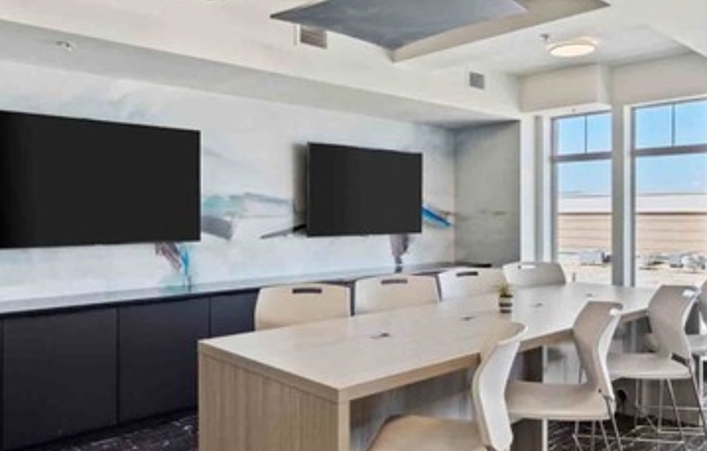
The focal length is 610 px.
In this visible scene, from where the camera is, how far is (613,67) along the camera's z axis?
6130mm

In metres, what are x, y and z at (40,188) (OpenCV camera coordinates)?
(-2.09, -0.25, 4.13)

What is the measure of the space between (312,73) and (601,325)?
2916 mm

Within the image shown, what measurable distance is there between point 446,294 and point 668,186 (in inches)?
126

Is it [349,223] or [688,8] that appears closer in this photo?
[688,8]

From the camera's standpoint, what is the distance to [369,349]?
253 cm

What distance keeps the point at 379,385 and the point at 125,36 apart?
2737mm

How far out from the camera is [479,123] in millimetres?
6814

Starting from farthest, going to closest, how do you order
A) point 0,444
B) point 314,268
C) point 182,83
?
1. point 314,268
2. point 182,83
3. point 0,444

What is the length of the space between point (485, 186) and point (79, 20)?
4.75 m

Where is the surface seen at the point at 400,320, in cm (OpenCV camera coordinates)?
(25, 49, 321)

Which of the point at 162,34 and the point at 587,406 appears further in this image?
the point at 162,34

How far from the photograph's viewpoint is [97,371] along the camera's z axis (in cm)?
397

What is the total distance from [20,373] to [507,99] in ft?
16.3

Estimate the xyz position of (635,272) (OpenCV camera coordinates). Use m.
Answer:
(2.93, 0.49, 6.26)

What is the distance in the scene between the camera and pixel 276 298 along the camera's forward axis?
339 cm

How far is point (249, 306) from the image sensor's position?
4.76 meters

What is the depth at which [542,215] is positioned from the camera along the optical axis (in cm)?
686

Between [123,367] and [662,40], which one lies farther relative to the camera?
[662,40]

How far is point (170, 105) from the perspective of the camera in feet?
16.1

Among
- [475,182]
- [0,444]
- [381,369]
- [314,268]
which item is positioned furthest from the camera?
[475,182]

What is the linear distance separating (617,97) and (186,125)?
14.0 feet

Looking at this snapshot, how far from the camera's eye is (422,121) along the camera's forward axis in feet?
21.8
